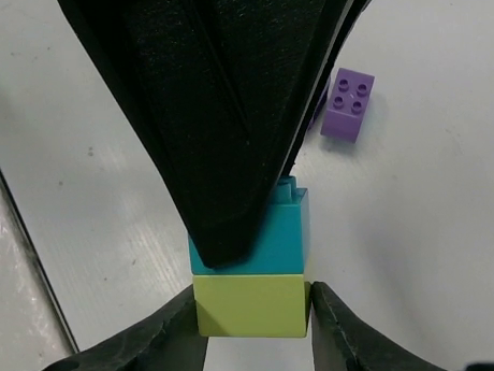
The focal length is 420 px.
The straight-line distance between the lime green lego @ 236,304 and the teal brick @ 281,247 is 2.2 cm.
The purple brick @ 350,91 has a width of 3.2 cm.
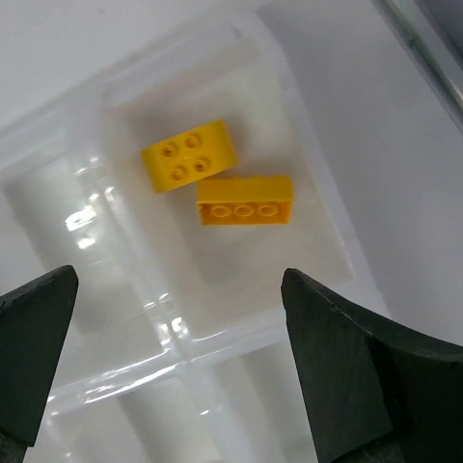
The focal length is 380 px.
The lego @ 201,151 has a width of 3.2 cm.
